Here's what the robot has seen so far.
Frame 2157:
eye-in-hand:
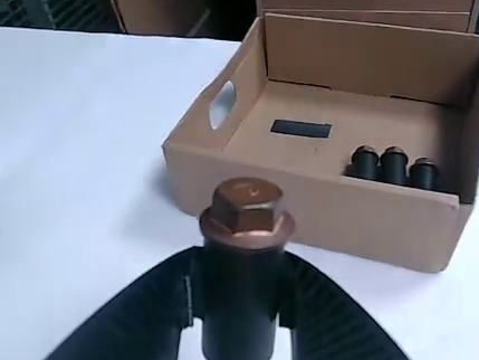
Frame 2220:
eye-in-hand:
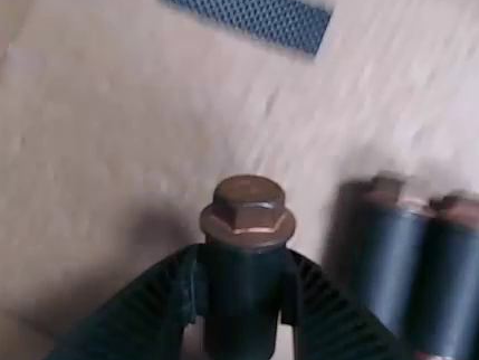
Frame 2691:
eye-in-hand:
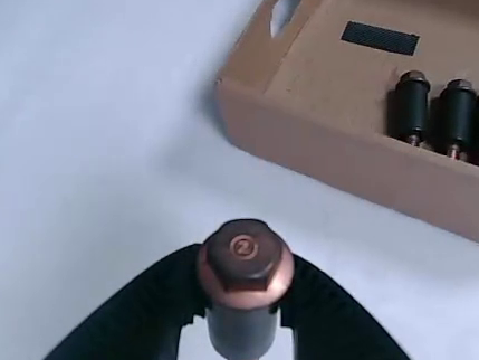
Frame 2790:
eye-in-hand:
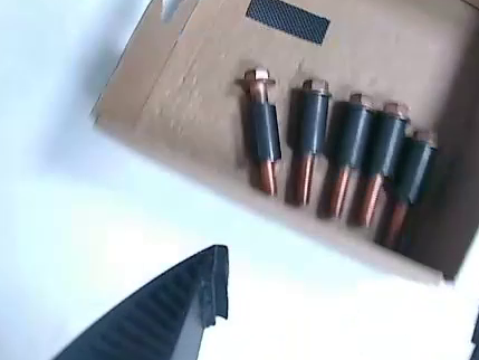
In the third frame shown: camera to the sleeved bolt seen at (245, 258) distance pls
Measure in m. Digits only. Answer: 0.114
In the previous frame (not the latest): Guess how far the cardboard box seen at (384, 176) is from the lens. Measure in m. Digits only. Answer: 0.263
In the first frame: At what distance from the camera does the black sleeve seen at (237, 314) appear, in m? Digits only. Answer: 0.128
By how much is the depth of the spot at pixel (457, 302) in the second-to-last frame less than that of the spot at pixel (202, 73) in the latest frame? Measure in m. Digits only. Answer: 0.041
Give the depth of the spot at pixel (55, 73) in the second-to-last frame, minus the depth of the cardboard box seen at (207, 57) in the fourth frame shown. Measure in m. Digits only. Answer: 0.068
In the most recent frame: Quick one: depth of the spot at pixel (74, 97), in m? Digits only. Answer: 0.294
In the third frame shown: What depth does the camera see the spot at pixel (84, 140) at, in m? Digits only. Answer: 0.336
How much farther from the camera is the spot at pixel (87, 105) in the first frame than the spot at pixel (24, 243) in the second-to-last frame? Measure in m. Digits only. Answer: 0.199
